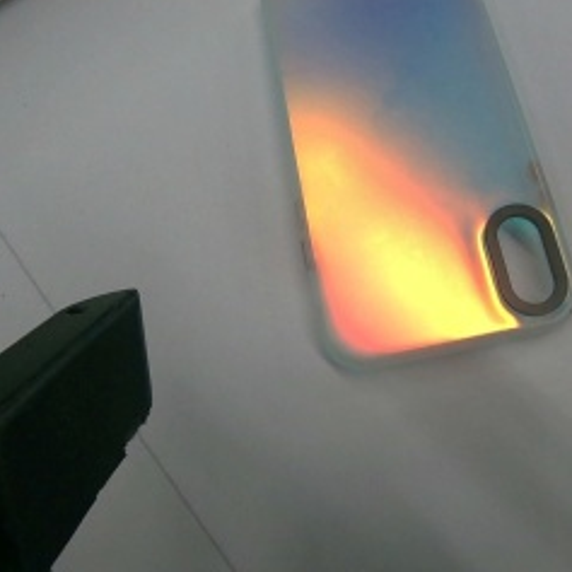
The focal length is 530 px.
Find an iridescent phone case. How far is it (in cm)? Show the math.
Position in the image: (442, 266)
Edges: (299, 183), (528, 135)
Size in pixels = √((528 − 299)² + (183 − 135)²) = 234 px
Real size ≈ 7.6 cm
Depth = focal length × real size ÷ size in pixels = 530 × 7.6 ÷ 234 = 17.2 cm
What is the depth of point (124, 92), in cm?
18.7
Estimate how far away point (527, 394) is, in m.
0.145
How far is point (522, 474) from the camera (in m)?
0.140
